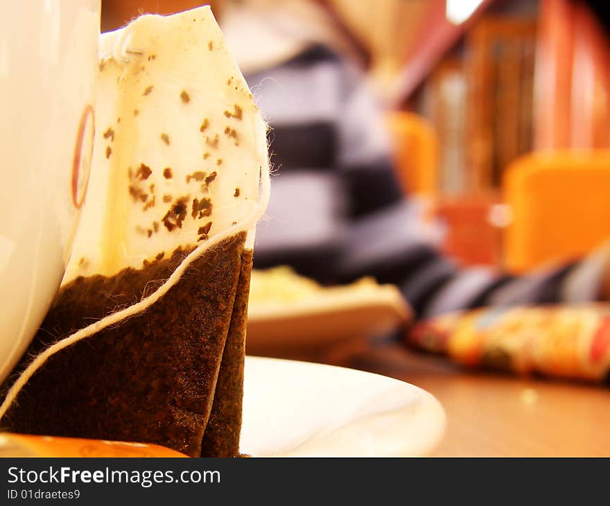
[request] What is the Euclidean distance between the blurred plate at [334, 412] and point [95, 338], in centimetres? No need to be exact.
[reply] around 6 centimetres
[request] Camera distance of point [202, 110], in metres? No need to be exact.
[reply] around 0.22 metres
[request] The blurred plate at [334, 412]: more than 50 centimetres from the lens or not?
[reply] no
